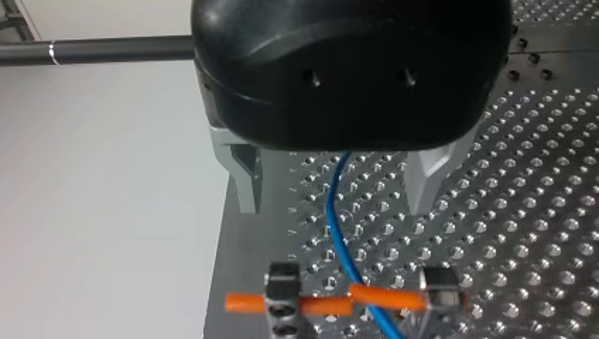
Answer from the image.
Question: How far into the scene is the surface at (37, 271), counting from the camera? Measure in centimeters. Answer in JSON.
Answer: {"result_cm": 28.0}

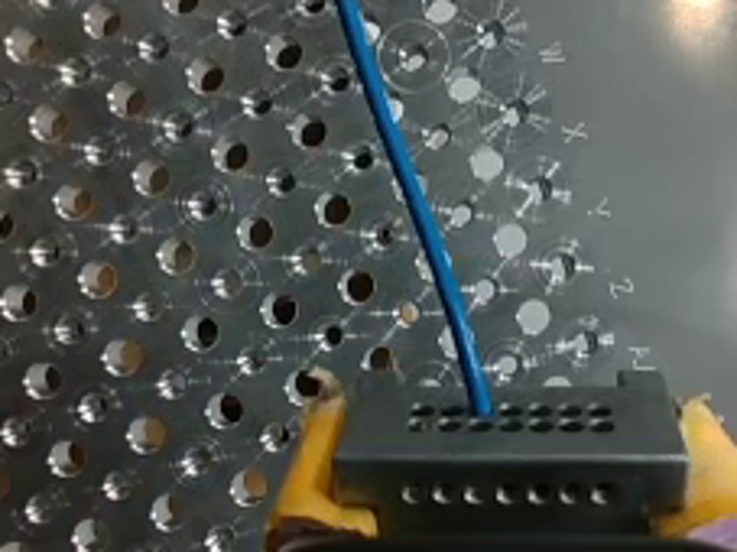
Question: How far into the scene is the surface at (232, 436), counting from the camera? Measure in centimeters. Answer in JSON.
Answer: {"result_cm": 24.6}

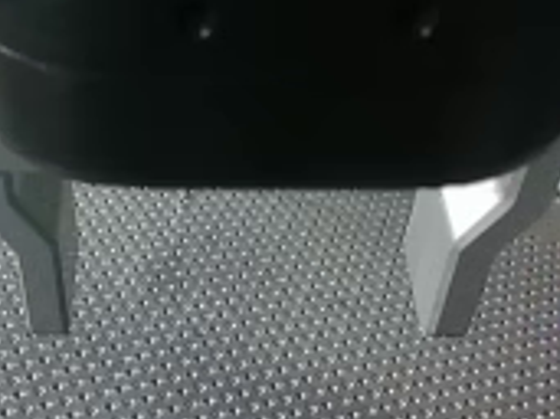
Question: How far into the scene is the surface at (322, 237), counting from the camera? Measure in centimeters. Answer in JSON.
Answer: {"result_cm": 91.8}

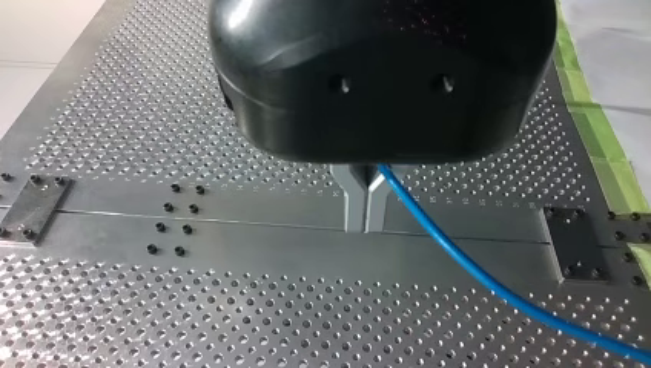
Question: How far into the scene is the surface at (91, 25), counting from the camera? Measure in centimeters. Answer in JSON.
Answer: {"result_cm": 81.0}

